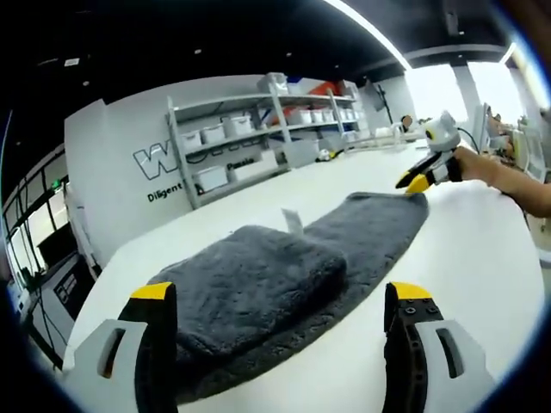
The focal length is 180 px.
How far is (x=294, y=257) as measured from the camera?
180 mm

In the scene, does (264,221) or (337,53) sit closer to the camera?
(264,221)

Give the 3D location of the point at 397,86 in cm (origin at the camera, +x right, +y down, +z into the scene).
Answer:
(380.9, -386.0, 403.1)

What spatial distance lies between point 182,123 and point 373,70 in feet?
17.623

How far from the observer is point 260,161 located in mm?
2635

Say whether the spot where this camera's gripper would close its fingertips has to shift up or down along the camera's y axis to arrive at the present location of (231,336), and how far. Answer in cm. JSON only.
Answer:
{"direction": "down", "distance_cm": 5.5}

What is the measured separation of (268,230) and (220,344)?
0.515ft

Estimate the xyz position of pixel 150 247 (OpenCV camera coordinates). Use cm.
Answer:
(-45.6, 14.6, 51.5)

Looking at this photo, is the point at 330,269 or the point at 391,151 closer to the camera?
the point at 330,269

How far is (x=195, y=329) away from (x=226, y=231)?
34.5 centimetres

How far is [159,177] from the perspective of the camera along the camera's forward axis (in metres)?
2.131

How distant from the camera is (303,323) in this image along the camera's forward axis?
13.8cm

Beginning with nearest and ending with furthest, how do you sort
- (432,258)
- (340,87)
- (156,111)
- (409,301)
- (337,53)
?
(409,301)
(432,258)
(156,111)
(337,53)
(340,87)

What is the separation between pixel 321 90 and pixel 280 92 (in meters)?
2.169

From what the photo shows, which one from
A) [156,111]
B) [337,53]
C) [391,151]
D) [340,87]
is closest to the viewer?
[391,151]

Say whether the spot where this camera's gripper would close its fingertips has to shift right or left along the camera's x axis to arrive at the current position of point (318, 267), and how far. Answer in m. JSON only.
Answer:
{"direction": "right", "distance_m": 0.038}

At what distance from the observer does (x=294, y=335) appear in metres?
0.128

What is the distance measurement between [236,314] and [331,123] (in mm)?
3693

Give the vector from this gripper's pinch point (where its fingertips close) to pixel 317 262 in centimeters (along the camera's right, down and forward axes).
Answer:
(3.8, 0.3, 4.0)

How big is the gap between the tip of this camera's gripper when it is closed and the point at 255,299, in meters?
0.048

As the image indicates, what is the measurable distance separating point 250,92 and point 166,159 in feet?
6.402

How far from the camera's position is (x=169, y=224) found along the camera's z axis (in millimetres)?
790

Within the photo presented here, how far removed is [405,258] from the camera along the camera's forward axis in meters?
0.178

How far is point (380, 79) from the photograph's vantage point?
14.149 feet

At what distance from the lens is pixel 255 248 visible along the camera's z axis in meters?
0.213

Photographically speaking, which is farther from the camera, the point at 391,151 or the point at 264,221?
the point at 391,151

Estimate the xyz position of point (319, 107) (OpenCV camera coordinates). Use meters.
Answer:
(0.966, -2.343, 3.861)
